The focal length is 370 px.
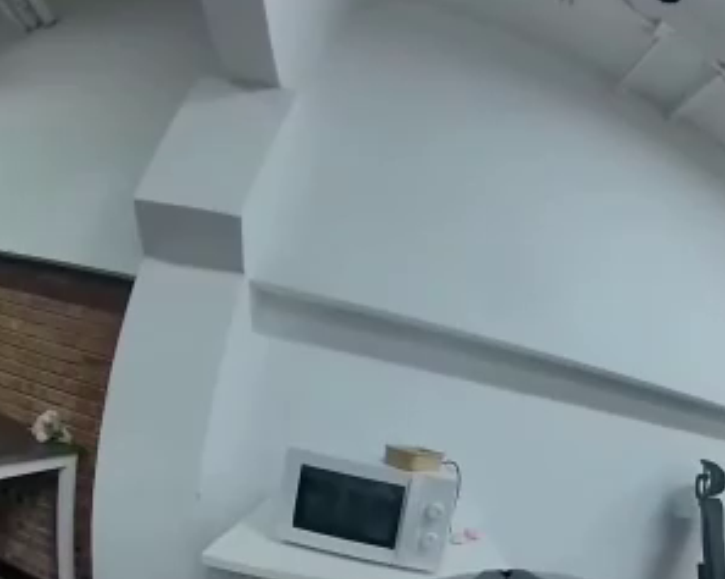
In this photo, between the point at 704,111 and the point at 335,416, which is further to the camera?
the point at 704,111

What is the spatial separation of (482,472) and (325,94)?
1.643m

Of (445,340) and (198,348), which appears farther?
(445,340)

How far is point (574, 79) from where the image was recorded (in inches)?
65.09

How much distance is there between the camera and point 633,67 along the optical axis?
5.033ft

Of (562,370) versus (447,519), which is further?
(562,370)

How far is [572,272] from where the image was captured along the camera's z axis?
131.1cm

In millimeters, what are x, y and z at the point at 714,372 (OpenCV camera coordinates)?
(1572, 291, 1146)

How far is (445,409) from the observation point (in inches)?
51.58

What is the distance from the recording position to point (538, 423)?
1.267 metres

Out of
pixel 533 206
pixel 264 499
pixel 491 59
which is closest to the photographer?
pixel 264 499

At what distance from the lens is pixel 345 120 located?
1530mm

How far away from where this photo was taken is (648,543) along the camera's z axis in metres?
1.041

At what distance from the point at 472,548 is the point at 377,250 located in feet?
3.472

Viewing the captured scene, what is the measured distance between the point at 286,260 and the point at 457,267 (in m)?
0.592

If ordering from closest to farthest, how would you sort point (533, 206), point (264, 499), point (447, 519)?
1. point (447, 519)
2. point (264, 499)
3. point (533, 206)

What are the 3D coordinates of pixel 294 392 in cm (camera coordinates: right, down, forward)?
(-25.9, 36.1, 136.4)

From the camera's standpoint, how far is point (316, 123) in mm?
1530

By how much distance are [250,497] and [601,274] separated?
162.0 centimetres

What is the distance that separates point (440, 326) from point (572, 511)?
0.957 m

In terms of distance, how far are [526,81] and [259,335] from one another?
161.3cm

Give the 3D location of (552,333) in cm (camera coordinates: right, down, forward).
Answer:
(69.0, 13.9, 123.6)

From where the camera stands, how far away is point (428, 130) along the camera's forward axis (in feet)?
4.961
